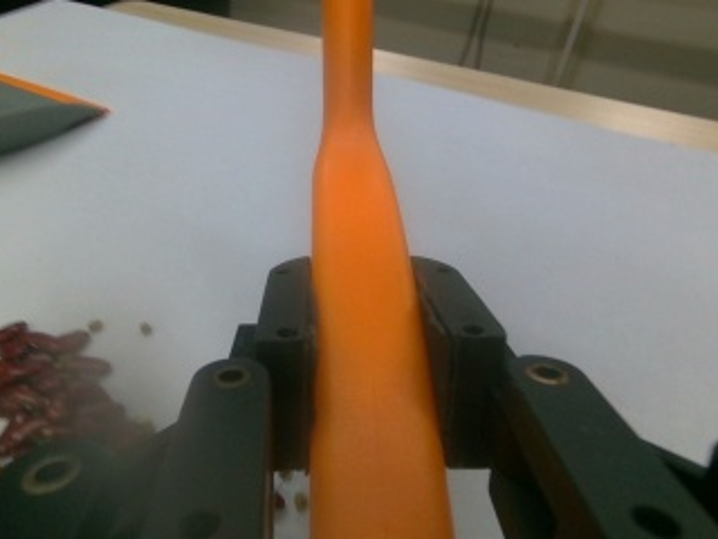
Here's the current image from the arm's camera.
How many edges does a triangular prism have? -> A triangular prism has nine edges.
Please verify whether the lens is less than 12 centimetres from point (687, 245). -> no
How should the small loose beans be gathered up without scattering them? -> Sweep them together gently
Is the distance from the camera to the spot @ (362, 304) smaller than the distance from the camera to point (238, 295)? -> yes
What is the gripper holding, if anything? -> It is holding a long orange object that narrows toward its far end.
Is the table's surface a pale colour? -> Yes, it is
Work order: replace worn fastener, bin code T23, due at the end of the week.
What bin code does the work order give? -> T23
